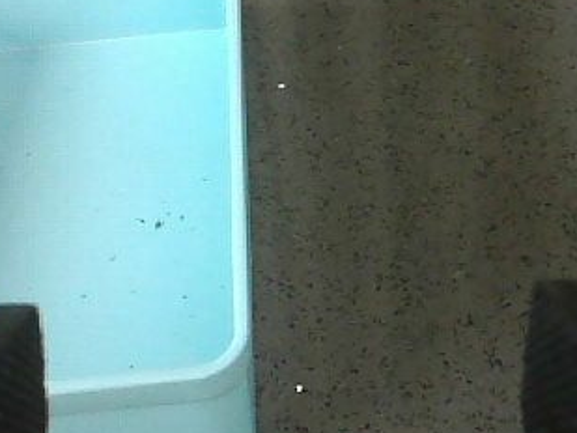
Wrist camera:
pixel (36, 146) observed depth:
49 cm.
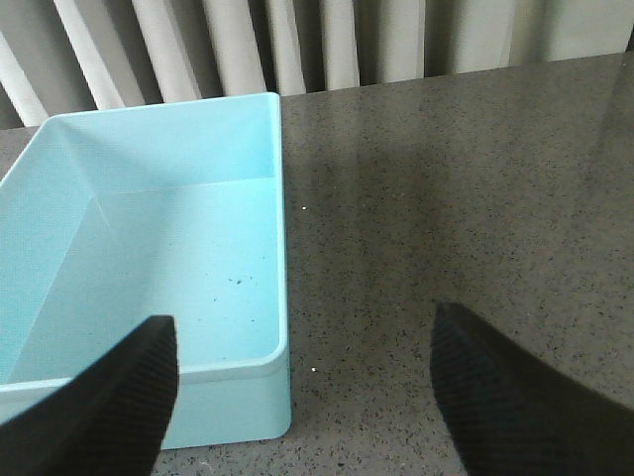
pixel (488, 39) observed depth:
68 cm.
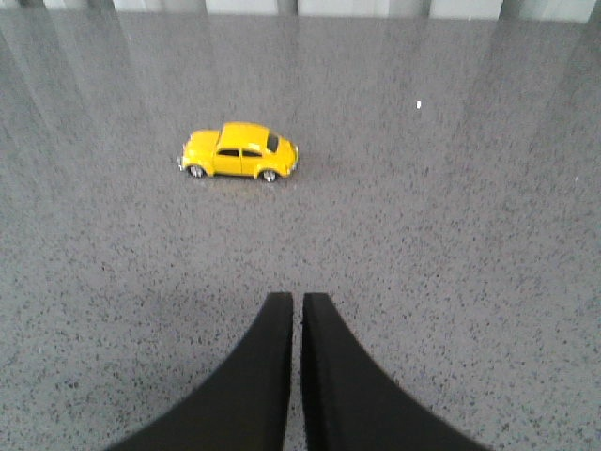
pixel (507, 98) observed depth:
52 cm.
